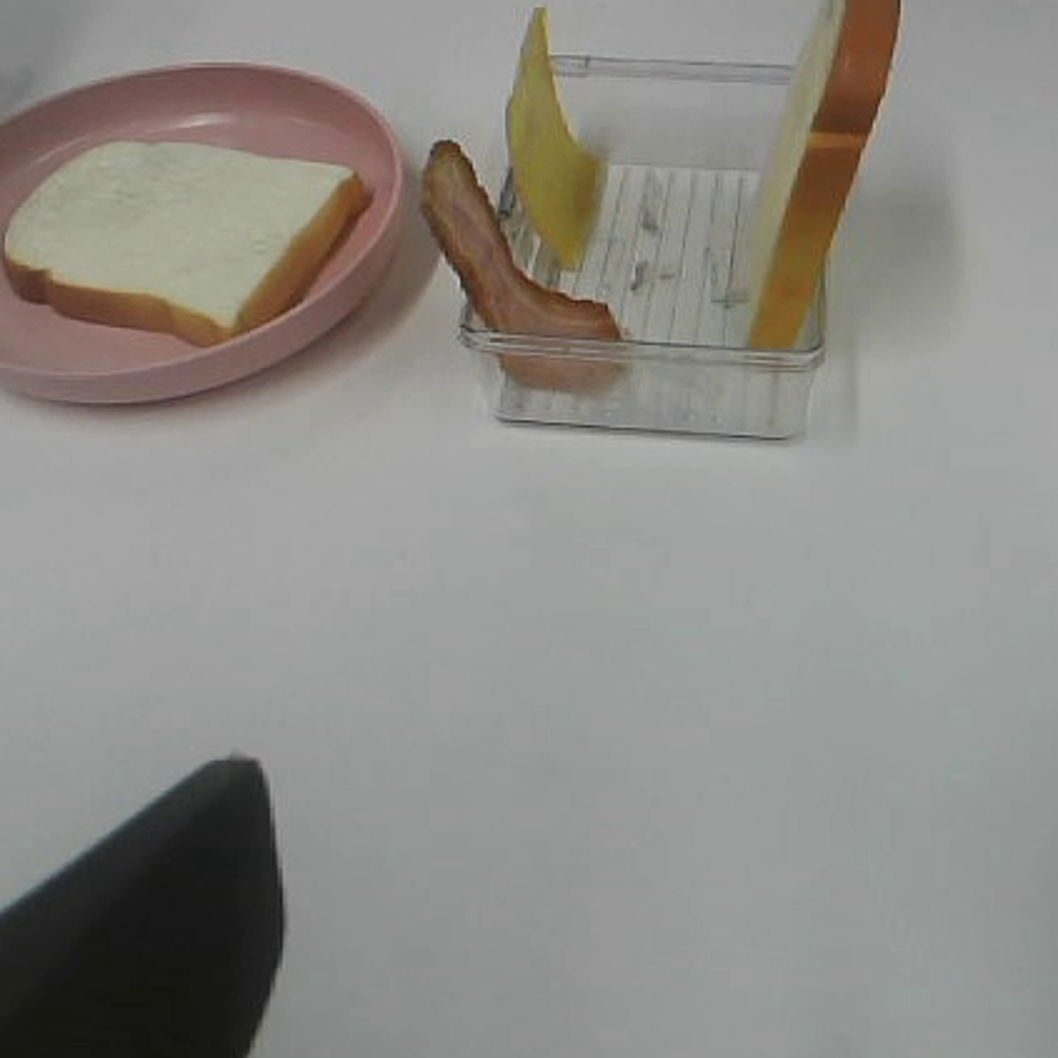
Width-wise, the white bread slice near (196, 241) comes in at 5.3 inches.
